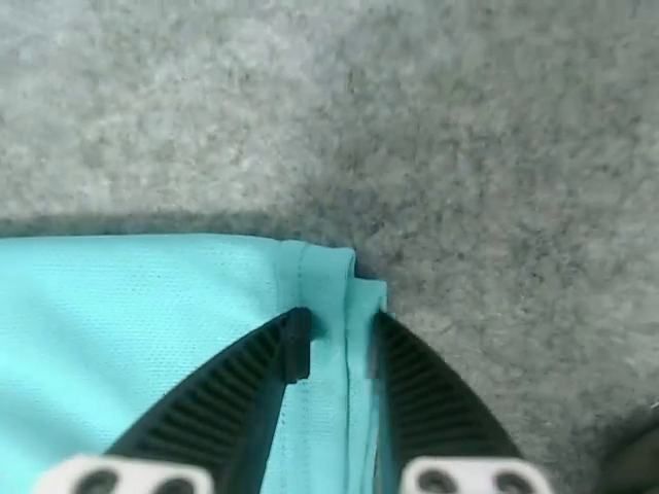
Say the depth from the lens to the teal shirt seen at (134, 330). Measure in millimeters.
around 128 millimeters
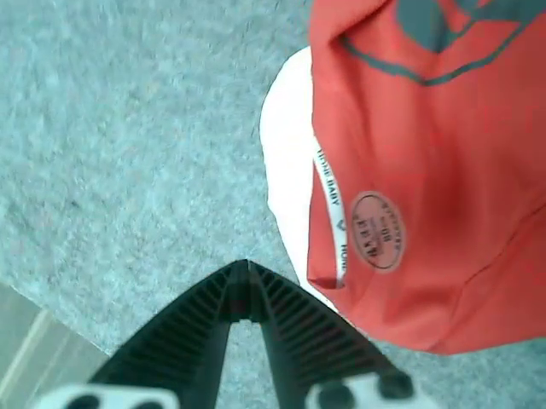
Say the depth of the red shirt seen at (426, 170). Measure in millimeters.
around 178 millimeters
